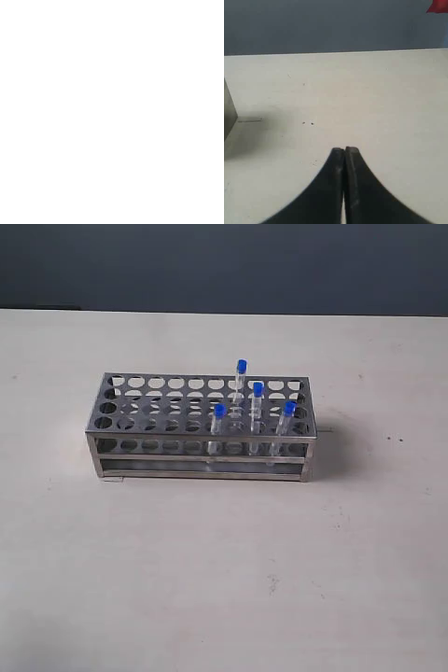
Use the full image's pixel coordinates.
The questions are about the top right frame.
The spot at pixel (278, 24) is at a depth of 35 inches.
The depth of the spot at pixel (255, 34) exceeds that of the spot at pixel (299, 213) by 33 inches.
The distance from the camera to the spot at pixel (354, 73) exceeds that to the spot at pixel (422, 185) by 10 inches.
The camera is separated from the spot at pixel (232, 76) by 22 inches.
The real-world distance between the spot at pixel (354, 73) and the spot at pixel (255, 34) is approximately 22 inches.
distance from the spot at pixel (232, 76) to the spot at pixel (422, 185) is roughly 19 inches
The camera's distance to the spot at pixel (334, 106) comes out to 18 inches.
The straight-line distance between the spot at pixel (299, 213) and the spot at pixel (278, 24) is 36 inches.
